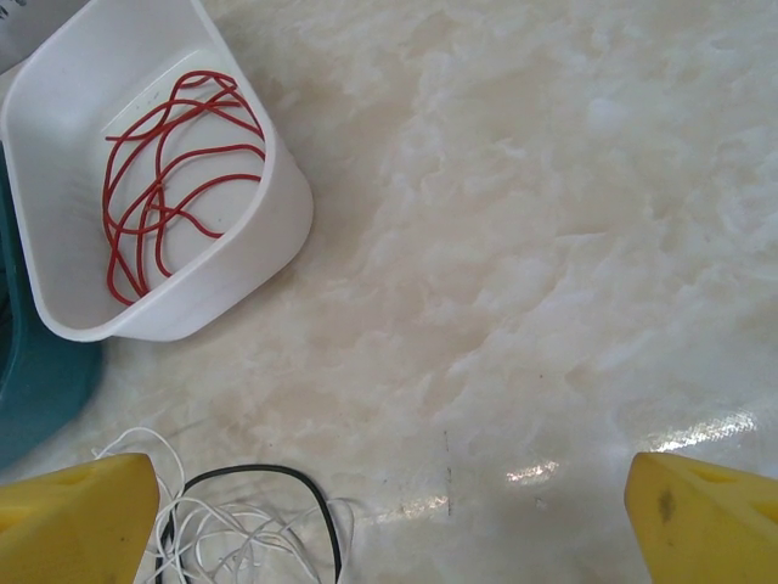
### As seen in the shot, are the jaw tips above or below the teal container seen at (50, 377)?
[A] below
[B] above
A

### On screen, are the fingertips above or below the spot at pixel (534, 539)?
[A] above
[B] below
A

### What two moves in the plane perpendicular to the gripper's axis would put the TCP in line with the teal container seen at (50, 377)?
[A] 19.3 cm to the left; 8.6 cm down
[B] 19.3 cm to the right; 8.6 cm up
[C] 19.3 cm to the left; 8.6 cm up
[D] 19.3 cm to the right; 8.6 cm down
A

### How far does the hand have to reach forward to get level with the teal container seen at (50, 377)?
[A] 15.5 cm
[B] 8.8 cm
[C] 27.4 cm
A

